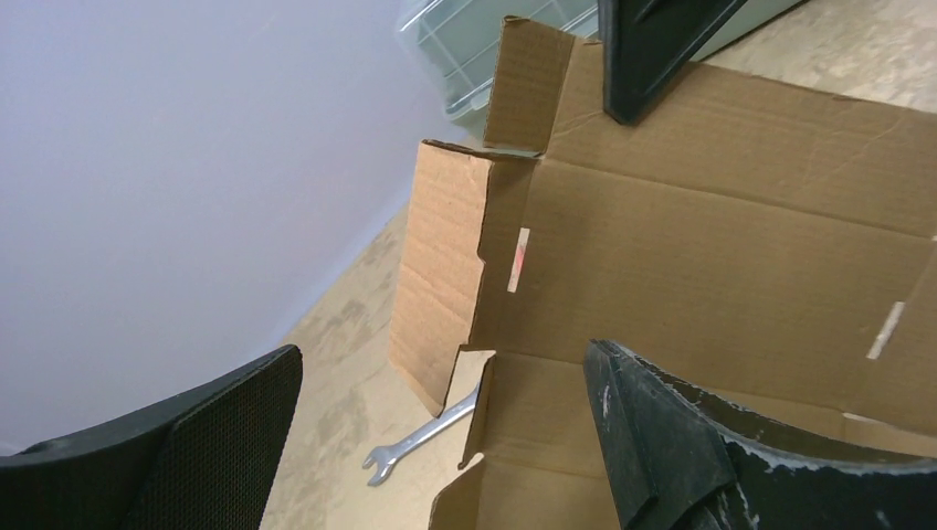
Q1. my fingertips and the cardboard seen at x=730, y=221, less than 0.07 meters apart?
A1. No.

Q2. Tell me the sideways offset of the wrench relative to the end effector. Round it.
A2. With respect to the gripper tips, the lateral displacement of the wrench is 0.08 meters left.

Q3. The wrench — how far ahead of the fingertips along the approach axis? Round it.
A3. Depth-wise, along the approach, the wrench lies in front of the fingers by 0.09 meters.

